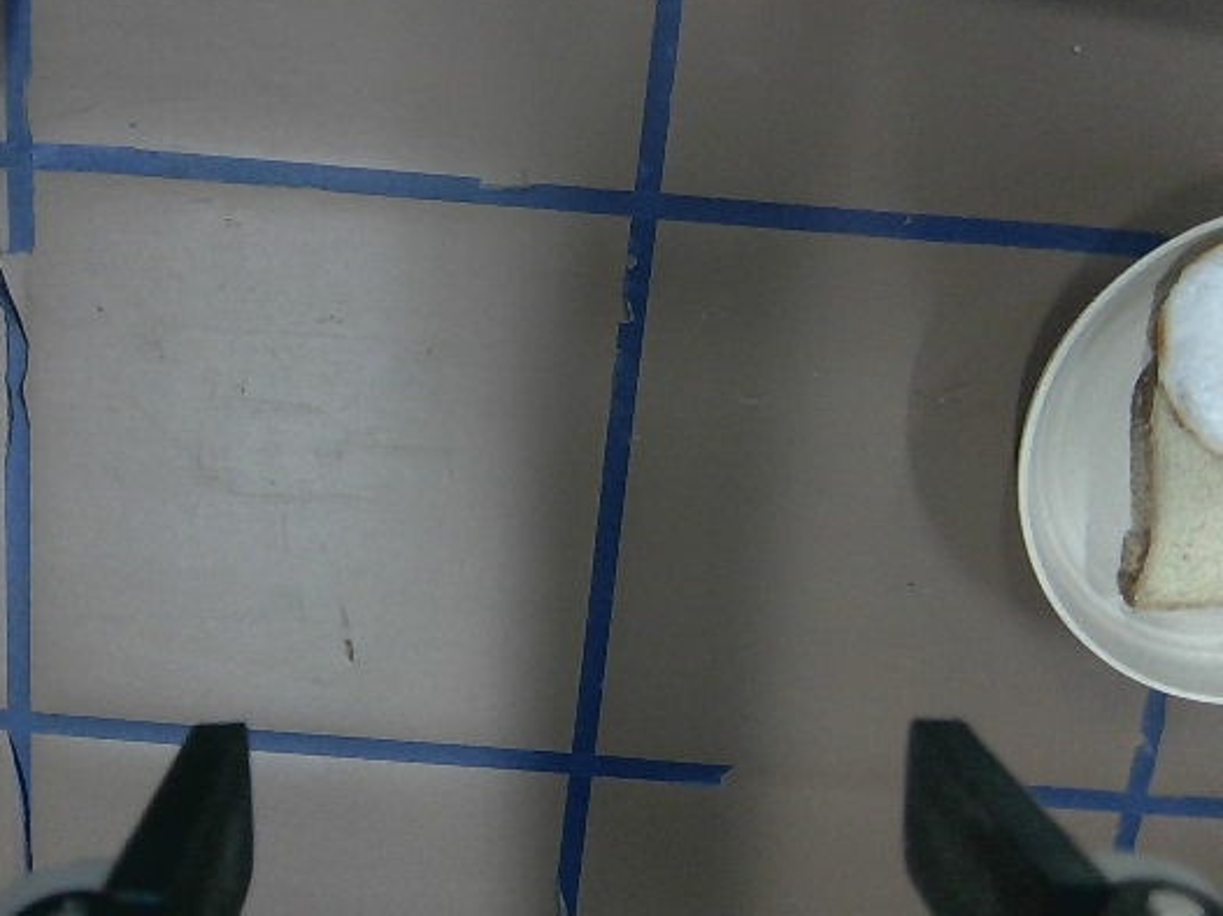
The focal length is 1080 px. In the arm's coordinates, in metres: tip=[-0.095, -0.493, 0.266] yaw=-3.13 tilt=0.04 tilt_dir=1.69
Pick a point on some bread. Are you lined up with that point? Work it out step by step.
Bread: at (1173, 545)
Going straight down, the gripper lands at: (518, 402)
Offset right in the image ≈ 0.255 m
Offset up in the image ≈ -0.059 m
Image right, in the arm's axes = (cos(yaw), sin(yaw)) = (cos(-3.13), sin(-3.13)) = (-1.000, -0.012)
Image up, in the arm's axes = (-sin(yaw), cos(yaw)) = (0.012, -1.000)
Move = offset right × image right + offset up × image up = 0.255 × (-1.000, -0.012) + (-0.059) × (0.012, -1.000) = (-0.256, 0.056) m
Target = tip + move = (-0.095, -0.493) + (-0.256, 0.056) = (-0.351, -0.437) m
Distance to move = √((-0.256)² + 0.056²) = 0.262 m
Lined up (within 0.02 m)? 0.262 ≥ 0.02, so no
